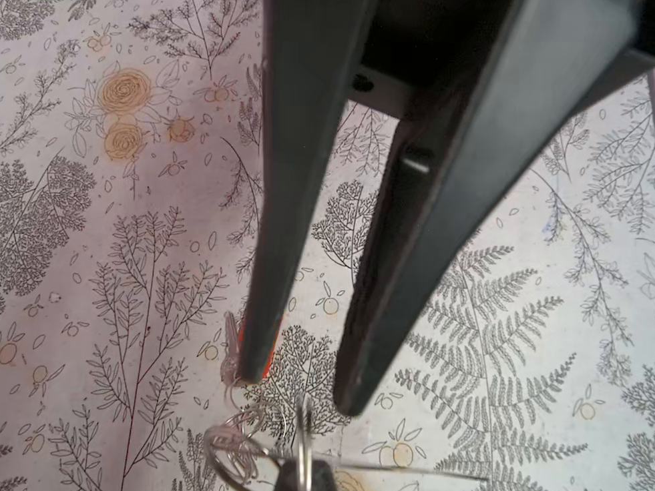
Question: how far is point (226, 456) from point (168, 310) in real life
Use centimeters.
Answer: 8.3

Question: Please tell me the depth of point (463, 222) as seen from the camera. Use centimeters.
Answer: 7.9

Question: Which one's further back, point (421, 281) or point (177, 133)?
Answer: point (177, 133)

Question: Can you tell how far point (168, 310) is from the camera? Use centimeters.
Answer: 26.3

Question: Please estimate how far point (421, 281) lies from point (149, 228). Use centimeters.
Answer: 23.9

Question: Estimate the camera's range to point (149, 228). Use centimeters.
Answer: 28.1

